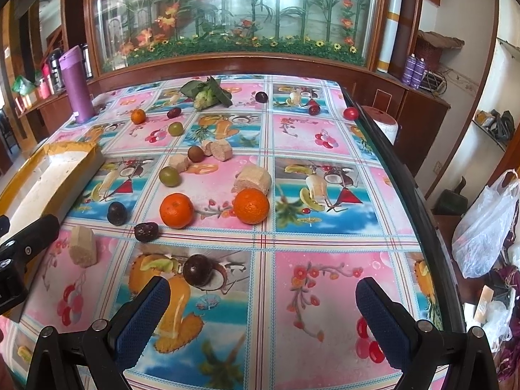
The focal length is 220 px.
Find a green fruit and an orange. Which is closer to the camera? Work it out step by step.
Green fruit: at (170, 177), depth: about 24.5 cm
Orange: at (250, 203), depth: about 20.5 cm
Depths: 20.5 < 24.5
Answer: orange
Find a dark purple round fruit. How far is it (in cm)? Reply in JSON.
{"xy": [146, 232], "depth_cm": 19.4}
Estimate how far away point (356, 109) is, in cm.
39.1
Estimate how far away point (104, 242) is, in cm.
19.8
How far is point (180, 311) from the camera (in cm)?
16.2
